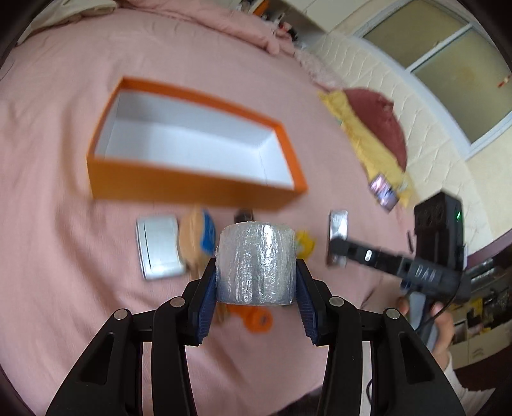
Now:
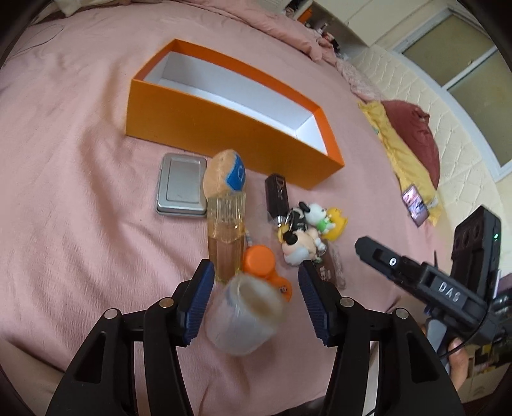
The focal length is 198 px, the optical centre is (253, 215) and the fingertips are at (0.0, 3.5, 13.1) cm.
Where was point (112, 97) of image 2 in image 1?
[71, 161]
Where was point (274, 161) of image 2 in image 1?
[239, 199]
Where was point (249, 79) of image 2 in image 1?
[207, 107]
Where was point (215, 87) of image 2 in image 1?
[172, 119]
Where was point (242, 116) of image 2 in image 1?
[203, 177]
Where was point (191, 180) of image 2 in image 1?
[167, 241]
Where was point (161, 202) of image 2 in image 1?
[146, 271]
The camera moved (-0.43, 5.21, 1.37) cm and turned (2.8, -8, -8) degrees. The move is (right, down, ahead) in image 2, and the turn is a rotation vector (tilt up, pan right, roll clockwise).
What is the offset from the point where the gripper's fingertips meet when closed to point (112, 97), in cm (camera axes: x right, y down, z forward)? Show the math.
In image 1: (71, 161)
Lens distortion: too large to triangulate
Estimated depth ≈ 15.3 cm
Right of the camera ≈ -16.3 cm
Down from the camera ≈ -13.6 cm
From the fingertips = (right, down, depth) − fingertips = (-16.3, -13.6, 15.3) − (0.0, 3.5, 13.1) = (-16.3, -17.1, 2.2) cm
Between the fingers? no
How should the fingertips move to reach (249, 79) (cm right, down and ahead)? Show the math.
In image 1: (207, 107)
Lens distortion: too large to triangulate
Estimated depth ≈ 22.3 cm
Right of the camera ≈ -0.5 cm
Down from the camera ≈ -18.5 cm
From the fingertips = (right, down, depth) − fingertips = (-0.5, -18.5, 22.3) − (0.0, 3.5, 13.1) = (-0.5, -22.0, 9.2) cm
Between the fingers? no
